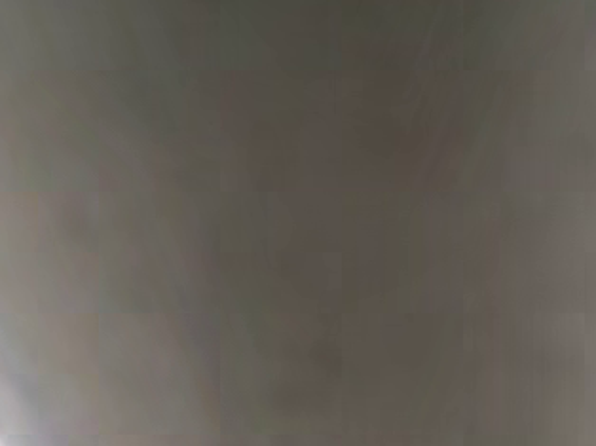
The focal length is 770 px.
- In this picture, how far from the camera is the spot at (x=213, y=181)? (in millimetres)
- 43 millimeters
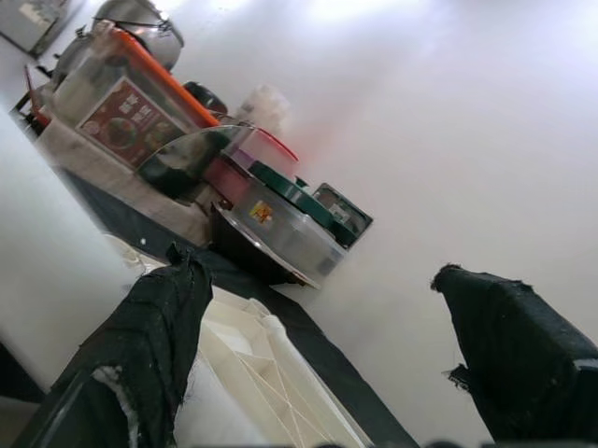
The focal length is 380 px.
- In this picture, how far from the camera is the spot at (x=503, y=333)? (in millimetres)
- 78 millimeters
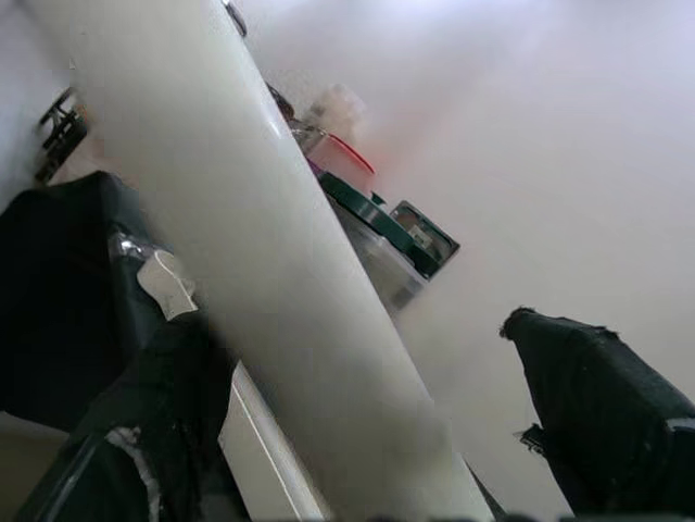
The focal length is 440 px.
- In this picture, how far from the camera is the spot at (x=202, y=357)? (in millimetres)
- 72 millimeters
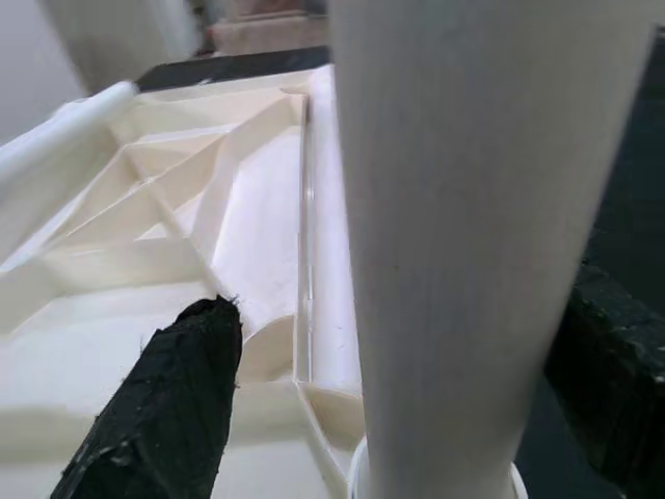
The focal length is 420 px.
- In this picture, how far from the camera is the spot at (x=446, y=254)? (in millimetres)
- 56 millimeters
